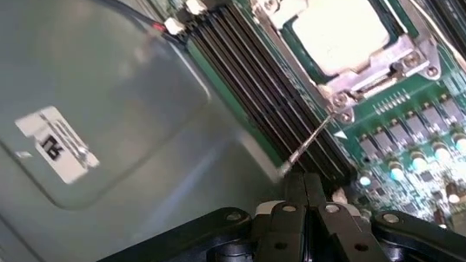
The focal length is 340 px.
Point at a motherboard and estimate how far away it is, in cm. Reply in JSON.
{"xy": [384, 5], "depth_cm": 18.0}
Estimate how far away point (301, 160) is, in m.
0.234
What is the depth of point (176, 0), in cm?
22.0
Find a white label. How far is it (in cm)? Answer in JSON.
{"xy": [57, 142], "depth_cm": 13.5}
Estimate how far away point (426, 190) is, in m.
0.217
